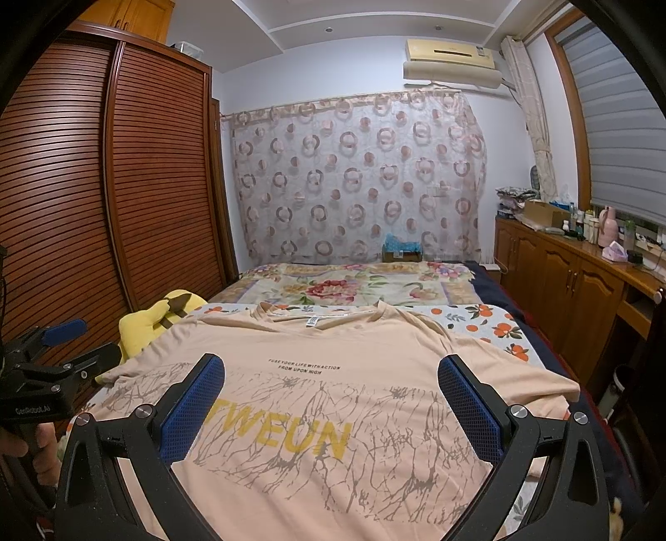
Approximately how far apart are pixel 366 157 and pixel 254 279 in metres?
1.350

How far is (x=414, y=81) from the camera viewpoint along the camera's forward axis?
161.0 centimetres

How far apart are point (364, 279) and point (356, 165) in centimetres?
113.8

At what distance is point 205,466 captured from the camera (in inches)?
7.36

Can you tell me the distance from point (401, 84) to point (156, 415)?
2.421 meters

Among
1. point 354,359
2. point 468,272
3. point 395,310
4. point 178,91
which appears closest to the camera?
point 354,359

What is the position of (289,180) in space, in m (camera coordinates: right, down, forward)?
(-0.348, -0.896, 2.110)

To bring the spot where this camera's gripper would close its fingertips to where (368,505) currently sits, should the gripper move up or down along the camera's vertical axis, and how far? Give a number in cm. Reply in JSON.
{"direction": "down", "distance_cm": 13.8}

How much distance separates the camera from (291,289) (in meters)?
1.324

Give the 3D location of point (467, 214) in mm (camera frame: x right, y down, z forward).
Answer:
(1136, -587, 1896)

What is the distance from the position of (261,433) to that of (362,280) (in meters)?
1.155

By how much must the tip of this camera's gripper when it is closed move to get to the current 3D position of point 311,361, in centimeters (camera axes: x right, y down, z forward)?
(-2.7, 6.7, 21.9)

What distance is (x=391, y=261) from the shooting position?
1927mm

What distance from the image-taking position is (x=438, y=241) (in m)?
2.037

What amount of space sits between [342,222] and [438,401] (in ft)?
6.629

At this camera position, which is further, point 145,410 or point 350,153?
point 350,153

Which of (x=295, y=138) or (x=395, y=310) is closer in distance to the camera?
(x=395, y=310)

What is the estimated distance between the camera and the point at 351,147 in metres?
1.928

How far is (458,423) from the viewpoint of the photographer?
0.210m

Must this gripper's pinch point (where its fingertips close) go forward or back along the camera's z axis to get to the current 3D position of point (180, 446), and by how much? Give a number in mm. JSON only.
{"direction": "back", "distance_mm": 64}

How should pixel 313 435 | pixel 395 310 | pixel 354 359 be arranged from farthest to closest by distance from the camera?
pixel 395 310
pixel 354 359
pixel 313 435

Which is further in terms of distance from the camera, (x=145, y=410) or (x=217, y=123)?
(x=217, y=123)

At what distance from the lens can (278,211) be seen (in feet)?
7.280

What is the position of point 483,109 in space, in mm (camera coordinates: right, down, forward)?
(1307, -1496, 1561)

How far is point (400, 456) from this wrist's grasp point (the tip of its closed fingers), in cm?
14.6

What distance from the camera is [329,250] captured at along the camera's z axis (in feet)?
7.397

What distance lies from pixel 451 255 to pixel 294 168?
59.75 inches
